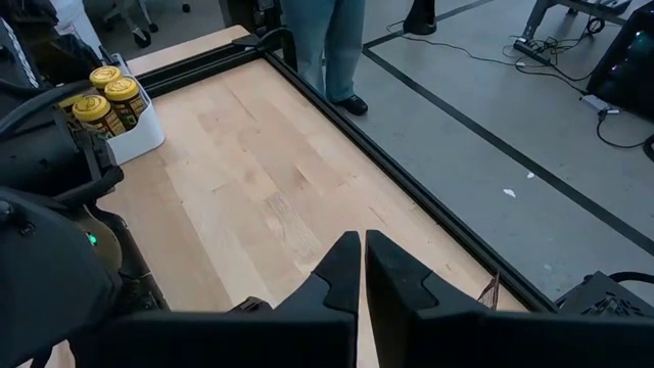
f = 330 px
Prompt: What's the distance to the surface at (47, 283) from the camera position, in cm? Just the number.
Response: 14.2

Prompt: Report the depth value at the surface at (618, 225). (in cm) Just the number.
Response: 142.1

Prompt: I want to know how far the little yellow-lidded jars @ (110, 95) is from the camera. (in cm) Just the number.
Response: 52.4

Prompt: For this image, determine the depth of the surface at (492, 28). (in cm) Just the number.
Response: 251.5

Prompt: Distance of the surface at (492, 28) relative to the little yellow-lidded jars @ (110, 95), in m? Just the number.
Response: 2.763

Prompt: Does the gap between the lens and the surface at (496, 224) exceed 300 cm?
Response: no

